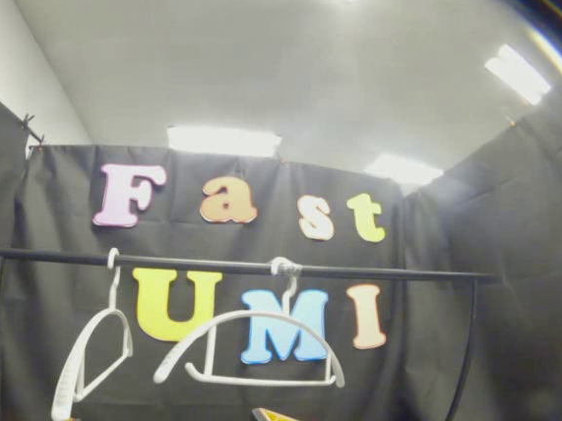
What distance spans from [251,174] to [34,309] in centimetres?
113.8

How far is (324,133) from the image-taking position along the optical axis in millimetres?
3458

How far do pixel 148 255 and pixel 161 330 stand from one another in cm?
33.6

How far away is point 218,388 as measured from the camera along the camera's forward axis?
0.902 metres

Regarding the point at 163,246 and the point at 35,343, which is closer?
the point at 35,343

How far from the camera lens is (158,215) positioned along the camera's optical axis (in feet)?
3.938

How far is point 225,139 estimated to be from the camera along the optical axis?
3.449 metres

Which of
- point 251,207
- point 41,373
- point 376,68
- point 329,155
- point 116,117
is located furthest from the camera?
point 329,155

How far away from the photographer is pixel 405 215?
5.552ft

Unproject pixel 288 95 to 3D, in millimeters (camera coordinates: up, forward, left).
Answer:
(1221, 2841, -165)

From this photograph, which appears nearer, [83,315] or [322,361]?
[83,315]

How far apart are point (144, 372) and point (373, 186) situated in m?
1.570

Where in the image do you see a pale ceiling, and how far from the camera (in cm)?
(233, 59), 231.9 cm

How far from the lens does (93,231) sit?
3.440 feet

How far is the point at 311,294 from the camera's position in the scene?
124.6 centimetres

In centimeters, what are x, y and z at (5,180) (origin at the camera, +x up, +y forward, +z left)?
(19.5, 89.4, 105.5)

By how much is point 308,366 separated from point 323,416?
0.829 ft

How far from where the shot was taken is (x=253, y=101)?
9.579ft
